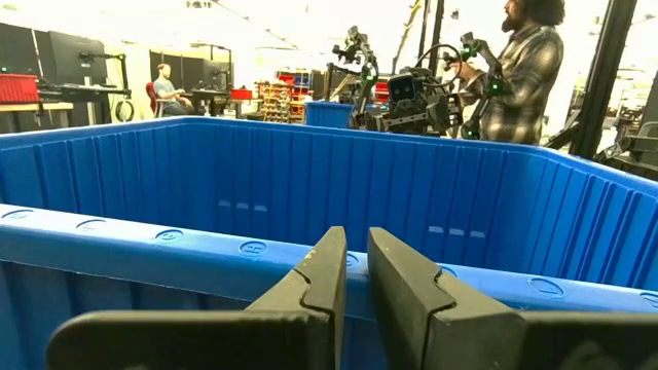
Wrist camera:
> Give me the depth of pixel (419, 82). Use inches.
Maybe 23.5 in.
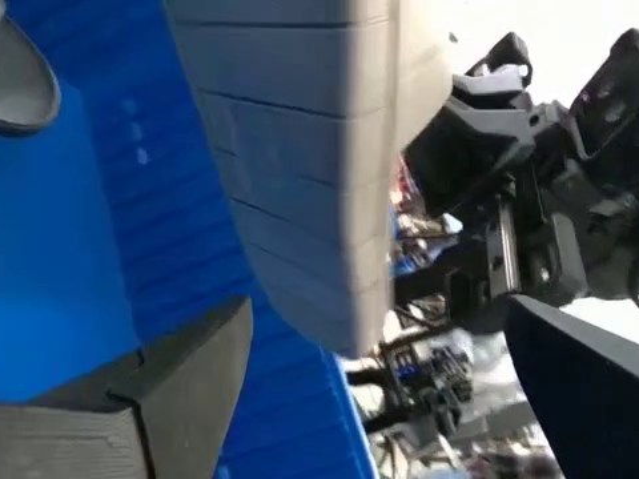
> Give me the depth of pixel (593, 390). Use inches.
Maybe 2.8 in.
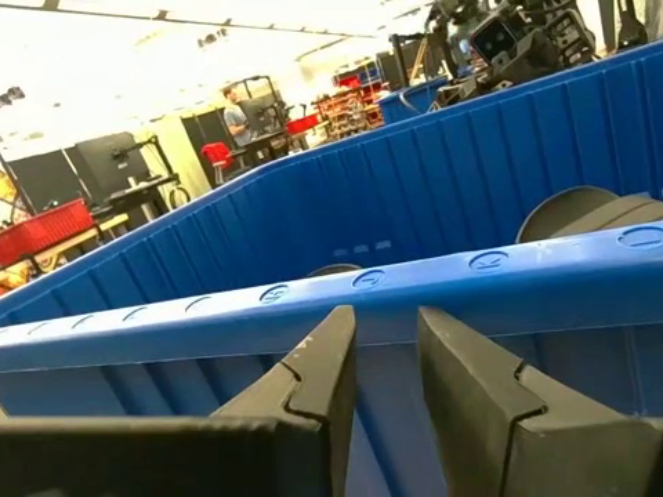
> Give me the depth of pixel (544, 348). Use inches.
Maybe 4.6 in.
